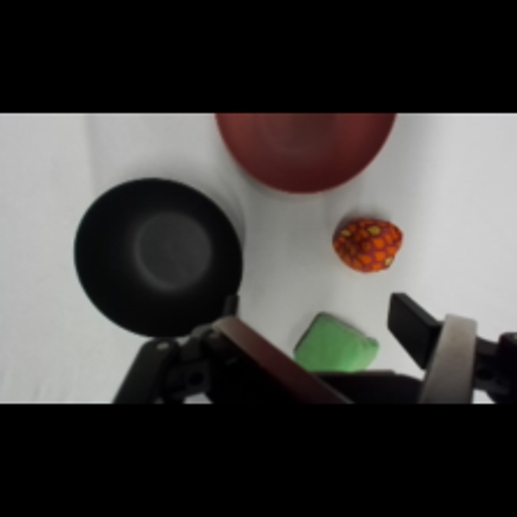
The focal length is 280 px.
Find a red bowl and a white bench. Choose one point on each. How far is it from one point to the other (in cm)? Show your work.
Red bowl: at (305, 148), depth ≈ 32.2 cm
White bench: at (47, 231), depth ≈ 34.3 cm
Gap across the image ≈ 32.8 cm
Depth gap = 34.3 - 32.2 = 2.1 cm
Total distance = √(gap across the image² + depth gap²) = √(32.8² + 2.1²) = 32.9 cm
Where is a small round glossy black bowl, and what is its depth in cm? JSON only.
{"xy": [158, 255], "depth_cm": 35.0}
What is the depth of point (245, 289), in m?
0.366
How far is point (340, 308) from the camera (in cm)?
37.4
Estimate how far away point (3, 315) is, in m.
0.367
